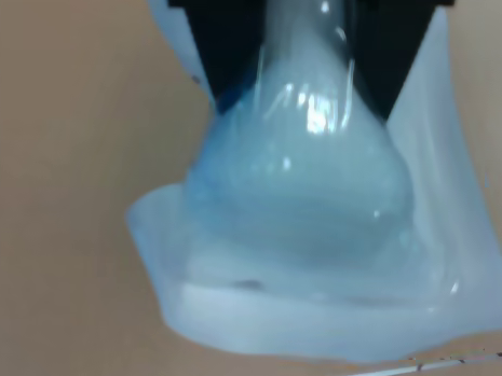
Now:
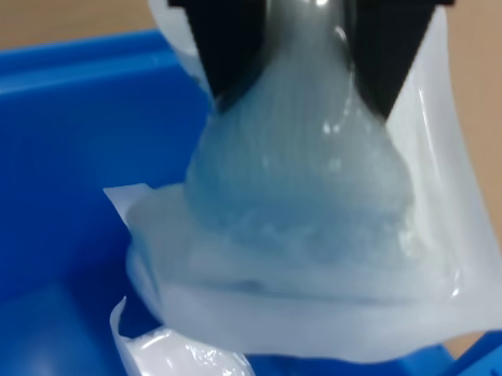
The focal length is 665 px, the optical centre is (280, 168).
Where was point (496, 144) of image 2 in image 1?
[112, 2]
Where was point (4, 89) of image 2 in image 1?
out of view
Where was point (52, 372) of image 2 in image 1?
out of view
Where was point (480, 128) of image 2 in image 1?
out of view
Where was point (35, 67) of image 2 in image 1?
out of view
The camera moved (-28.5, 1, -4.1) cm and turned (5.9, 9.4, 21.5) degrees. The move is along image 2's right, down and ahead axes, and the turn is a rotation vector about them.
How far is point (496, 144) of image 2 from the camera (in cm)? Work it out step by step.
Match in image 1: (112, 2)
Lens distortion: small
Corrected for the turn = (112, 2) rotated by (-5.9, -9.4, -21.5) degrees = (-44, 160)
Disparity in x = -44 - 496 = -540 px
Pixels from centre = -44 - 280 = -324 px
Depth = (focal length · move right - pixels from centre · move ahead) / disparity = (665 · (-28.5) - (-324) · (-4.1)) / (-540) = (-18952.5 - 1328.4) / (-540) = -20280.9 / (-540) = 37.6 cm
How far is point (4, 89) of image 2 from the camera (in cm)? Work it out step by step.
Match in image 1: out of view, so can't triangulate
Estimated depth ≈ 18.3 cm
